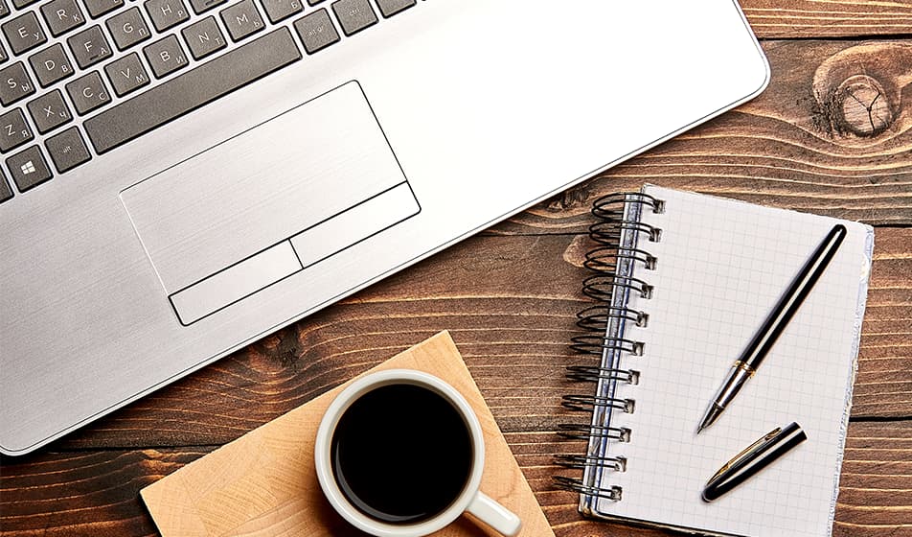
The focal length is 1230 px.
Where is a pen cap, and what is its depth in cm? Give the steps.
Location: (754, 460)
Endpoints: (702, 496), (800, 428)
Apparent size = sqrt((800 - 702)^2 + (496 - 428)^2) = 119 px
Actual size: about 5.7 cm
Distance from the camera = focal length * actual size / apparent size = 1230 * 5.7 / 119 = 58.9 cm
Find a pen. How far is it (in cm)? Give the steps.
Location: (773, 325)
Endpoints: (698, 432), (842, 225)
Apparent size = sqrt((842 - 698)^2 + (432 - 225)^2) = 252 px
Actual size: about 12.2 cm
Distance from the camera = focal length * actual size / apparent size = 1230 * 12.2 / 252 = 59.5 cm
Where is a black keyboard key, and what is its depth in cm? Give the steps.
Location: (192, 89)
Endpoints: (90, 139), (293, 41)
Apparent size = sqrt((293 - 90)^2 + (139 - 41)^2) = 225 px
Actual size: about 10.1 cm
Distance from the camera = focal length * actual size / apparent size = 1230 * 10.1 / 225 = 55.2 cm
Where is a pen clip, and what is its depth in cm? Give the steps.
Location: (745, 455)
Endpoints: (706, 483), (781, 428)
Apparent size = sqrt((781 - 706)^2 + (483 - 428)^2) = 93 px
Actual size: about 4.5 cm
Distance from the camera = focal length * actual size / apparent size = 1230 * 4.5 / 93 = 59.5 cm
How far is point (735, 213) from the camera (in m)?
0.60
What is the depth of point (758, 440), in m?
0.59
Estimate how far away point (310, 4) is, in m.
0.56
